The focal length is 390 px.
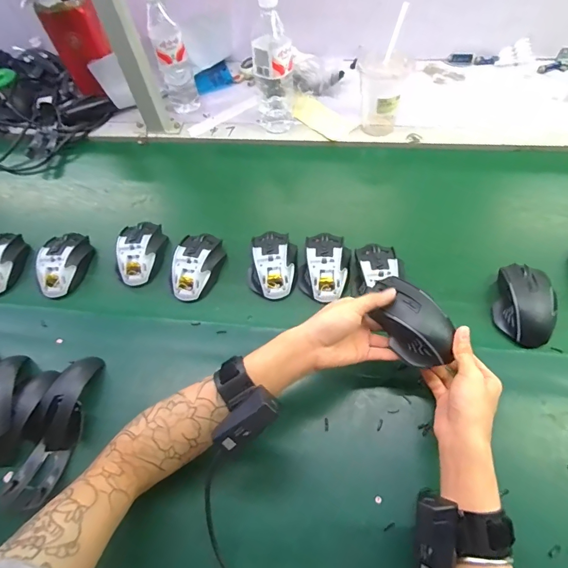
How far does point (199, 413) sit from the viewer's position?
405mm

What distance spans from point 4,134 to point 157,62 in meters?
0.391

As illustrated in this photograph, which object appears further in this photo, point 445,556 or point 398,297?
point 398,297

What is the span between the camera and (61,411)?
19.08 inches

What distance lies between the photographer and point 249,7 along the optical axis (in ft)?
2.755

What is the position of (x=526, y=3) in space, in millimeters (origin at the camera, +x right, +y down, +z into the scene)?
(471, -545, 760)

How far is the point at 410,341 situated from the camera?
1.407ft

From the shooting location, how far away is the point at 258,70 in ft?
2.270

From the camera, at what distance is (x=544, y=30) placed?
79.1 centimetres

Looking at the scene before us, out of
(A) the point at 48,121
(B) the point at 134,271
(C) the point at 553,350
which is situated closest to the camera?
(C) the point at 553,350

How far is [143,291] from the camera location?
60.7 centimetres

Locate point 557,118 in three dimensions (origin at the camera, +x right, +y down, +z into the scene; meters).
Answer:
(0.512, -0.310, 0.733)

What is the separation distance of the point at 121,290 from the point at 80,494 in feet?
1.064

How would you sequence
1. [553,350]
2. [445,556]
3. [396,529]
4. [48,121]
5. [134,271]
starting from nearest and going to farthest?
[445,556], [396,529], [553,350], [134,271], [48,121]

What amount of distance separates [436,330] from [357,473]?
183mm

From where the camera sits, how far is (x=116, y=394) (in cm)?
51.3

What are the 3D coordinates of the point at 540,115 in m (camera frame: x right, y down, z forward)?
(0.487, -0.320, 0.743)

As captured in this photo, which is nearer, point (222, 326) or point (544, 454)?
point (544, 454)

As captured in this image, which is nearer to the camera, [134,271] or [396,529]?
[396,529]

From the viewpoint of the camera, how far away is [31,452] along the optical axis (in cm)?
47.0

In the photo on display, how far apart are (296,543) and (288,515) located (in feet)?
0.085

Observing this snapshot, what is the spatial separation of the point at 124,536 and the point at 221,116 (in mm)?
746

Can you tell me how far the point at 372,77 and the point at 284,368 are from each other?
552 mm
